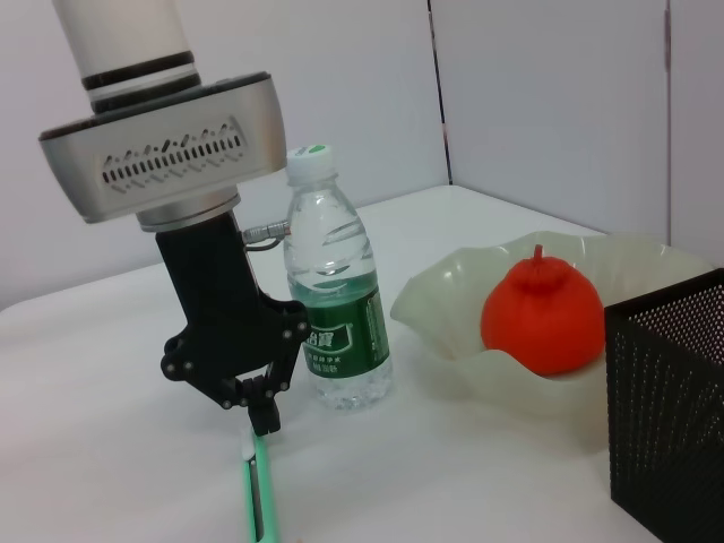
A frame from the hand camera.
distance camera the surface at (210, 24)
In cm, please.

About 81 cm

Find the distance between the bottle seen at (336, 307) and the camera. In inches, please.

About 17 in

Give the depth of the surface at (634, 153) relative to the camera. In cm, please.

About 63 cm

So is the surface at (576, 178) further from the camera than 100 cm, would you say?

No

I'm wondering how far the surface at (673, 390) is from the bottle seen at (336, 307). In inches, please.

About 9 in

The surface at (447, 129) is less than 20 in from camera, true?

No

